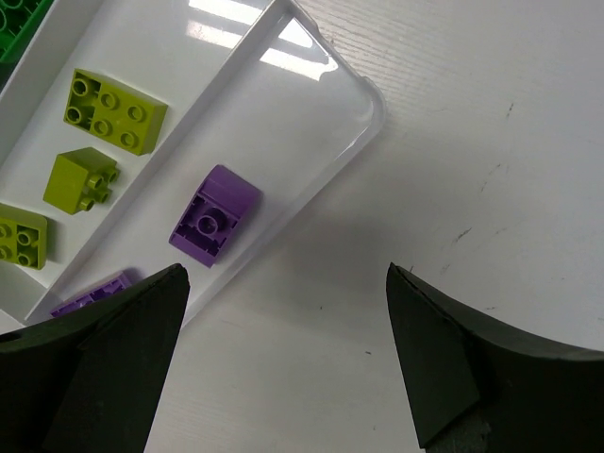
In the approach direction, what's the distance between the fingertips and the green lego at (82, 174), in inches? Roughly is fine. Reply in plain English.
The fingertips would draw level with the green lego at (82, 174) after a forward move of 3 inches.
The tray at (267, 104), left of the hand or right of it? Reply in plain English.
Relative to my fingers, the tray at (267, 104) is on my left.
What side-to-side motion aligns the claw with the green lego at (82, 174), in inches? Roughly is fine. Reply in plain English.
Seen from the wrist camera, the green lego at (82, 174) is offset from the fingertips by 5 inches left.
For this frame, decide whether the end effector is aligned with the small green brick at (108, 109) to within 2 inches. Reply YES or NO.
NO.
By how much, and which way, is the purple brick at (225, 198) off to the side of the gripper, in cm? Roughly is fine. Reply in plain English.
The lateral shift required before the jaws line up with the purple brick at (225, 198) is 4 centimetres left.
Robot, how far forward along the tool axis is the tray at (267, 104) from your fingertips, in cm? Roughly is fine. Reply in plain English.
Along the gripper's pointing direction, the tray at (267, 104) lies ahead of the fingertips by 12 centimetres.
